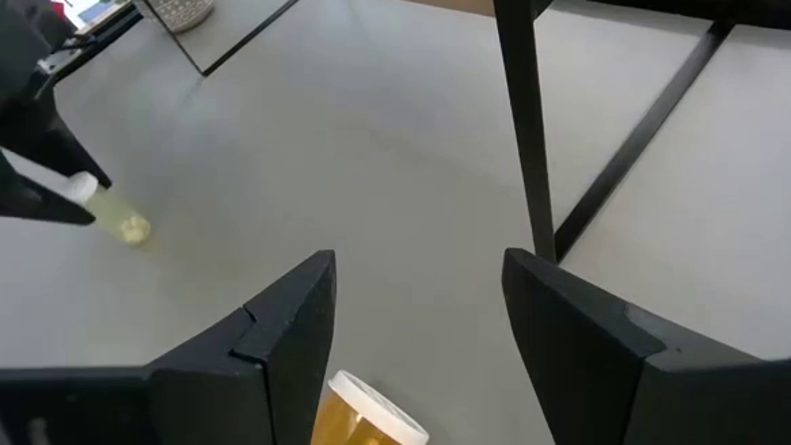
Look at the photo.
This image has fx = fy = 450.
Comparing distances from the fingertips to the bottle located at [121, 220] and to the white cap located at [380, 411], the shorter one belongs to the white cap.
